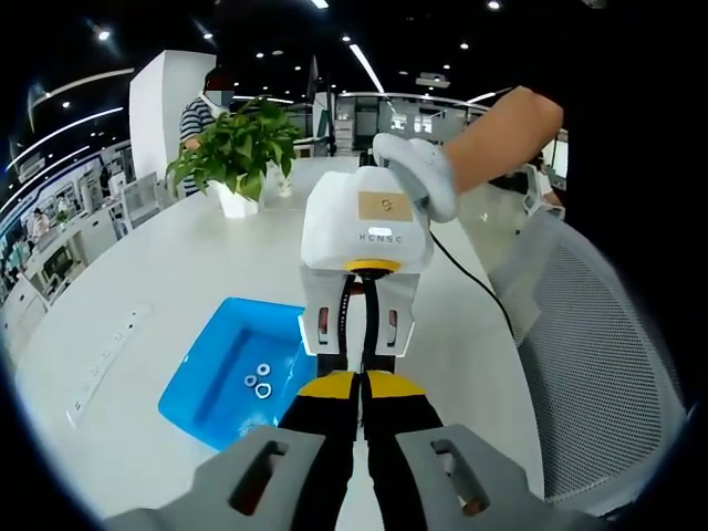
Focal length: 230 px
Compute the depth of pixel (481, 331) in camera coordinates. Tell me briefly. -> Roughly 0.275 meters.
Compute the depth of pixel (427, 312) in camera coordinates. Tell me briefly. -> Roughly 0.311 meters.
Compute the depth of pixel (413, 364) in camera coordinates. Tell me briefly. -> Roughly 0.241 meters.
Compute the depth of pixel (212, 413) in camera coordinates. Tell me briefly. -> Roughly 0.171 meters.
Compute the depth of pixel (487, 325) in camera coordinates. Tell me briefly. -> Roughly 0.282 meters.
